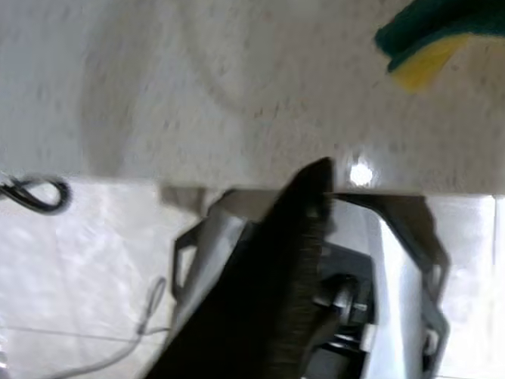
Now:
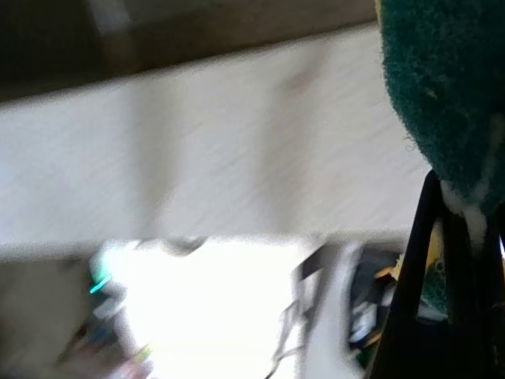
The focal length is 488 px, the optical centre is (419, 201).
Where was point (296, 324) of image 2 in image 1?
[164, 302]
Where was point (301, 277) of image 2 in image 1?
[173, 250]
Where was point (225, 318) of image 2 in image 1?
[88, 288]
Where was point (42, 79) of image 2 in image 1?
out of view
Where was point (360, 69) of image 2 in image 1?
[203, 0]
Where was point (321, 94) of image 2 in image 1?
[158, 22]
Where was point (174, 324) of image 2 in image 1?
[24, 290]
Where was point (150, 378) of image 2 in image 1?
out of view
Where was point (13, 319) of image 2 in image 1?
out of view
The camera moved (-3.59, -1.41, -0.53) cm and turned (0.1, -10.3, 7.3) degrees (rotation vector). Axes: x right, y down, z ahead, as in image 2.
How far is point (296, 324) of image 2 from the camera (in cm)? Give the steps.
Match in image 1: (164, 302)
Lens distortion: small
Without the rotation = (164, 302) rotated by (-0.1, 10.3, -7.3) degrees = (280, 320)
Parallax in x = 280 - 296 = -16 px
Pixels from centre = 280 - 419 = -139 px
Depth = (focal length * move right - pixels from centre * move ahead) / parallax = (488 * (-3.59) - (-139) * (-0.53)) / (-16) = (-1751.92 - 73.67) / (-16) = -1825.59 / (-16) = 114.1 cm
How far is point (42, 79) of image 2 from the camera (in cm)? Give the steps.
Match in image 1: out of view, so can't triangulate
Depth: about 48.1 cm
